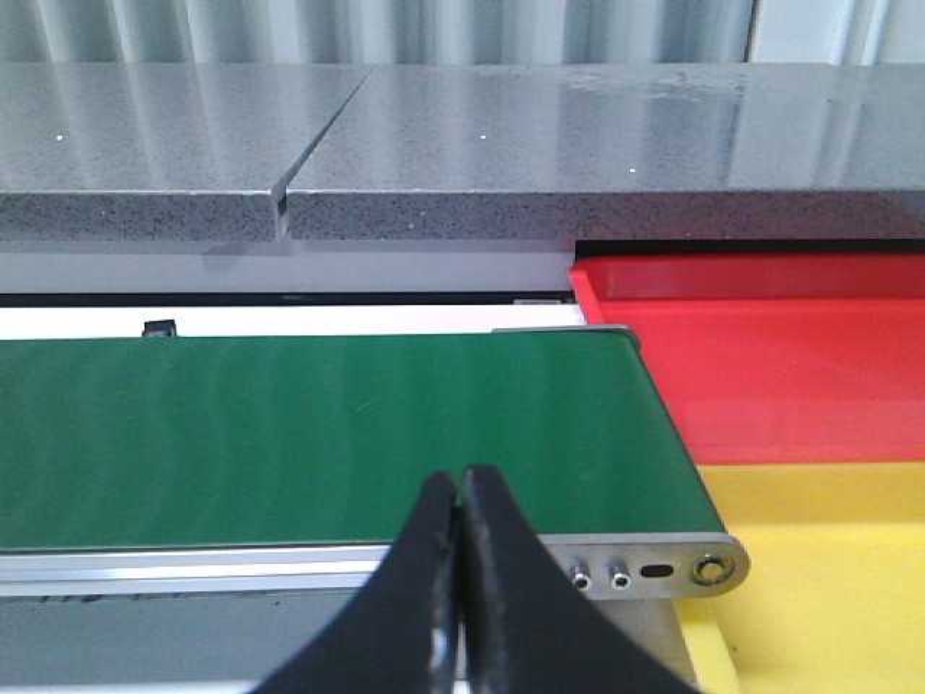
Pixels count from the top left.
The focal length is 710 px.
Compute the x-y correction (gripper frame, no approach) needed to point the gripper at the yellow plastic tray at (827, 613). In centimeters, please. Right: 15.3 centimeters / down: 14.9 centimeters
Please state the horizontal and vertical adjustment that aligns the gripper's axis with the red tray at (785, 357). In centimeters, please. Right: 21.7 centimeters / down: 11.8 centimeters
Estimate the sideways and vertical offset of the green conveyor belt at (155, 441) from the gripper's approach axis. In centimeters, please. Left: 13.1 centimeters / down: 7.8 centimeters
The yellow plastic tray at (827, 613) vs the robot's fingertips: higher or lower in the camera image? Lower
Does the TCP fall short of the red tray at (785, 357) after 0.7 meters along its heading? Nope
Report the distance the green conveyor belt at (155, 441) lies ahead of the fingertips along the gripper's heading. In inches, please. 6.6 inches
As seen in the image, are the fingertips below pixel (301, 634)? Nope
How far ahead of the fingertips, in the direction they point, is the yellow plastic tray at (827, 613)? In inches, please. 5.8 inches
